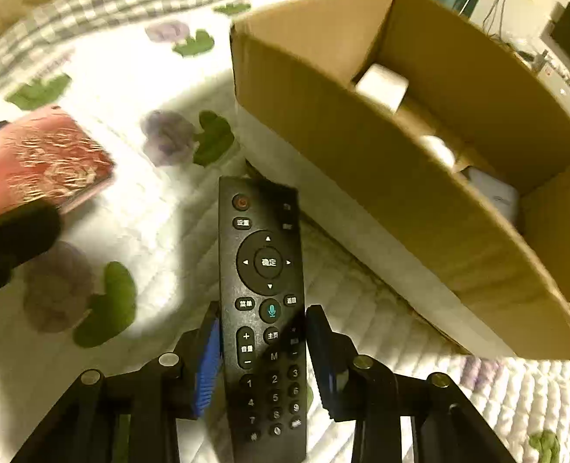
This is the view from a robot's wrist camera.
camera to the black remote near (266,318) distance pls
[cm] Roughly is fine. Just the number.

10

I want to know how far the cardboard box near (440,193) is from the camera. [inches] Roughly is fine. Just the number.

3

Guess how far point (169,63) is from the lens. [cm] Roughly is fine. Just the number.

16

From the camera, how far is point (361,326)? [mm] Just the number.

149

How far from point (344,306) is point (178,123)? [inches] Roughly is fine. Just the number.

6

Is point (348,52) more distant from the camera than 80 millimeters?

yes

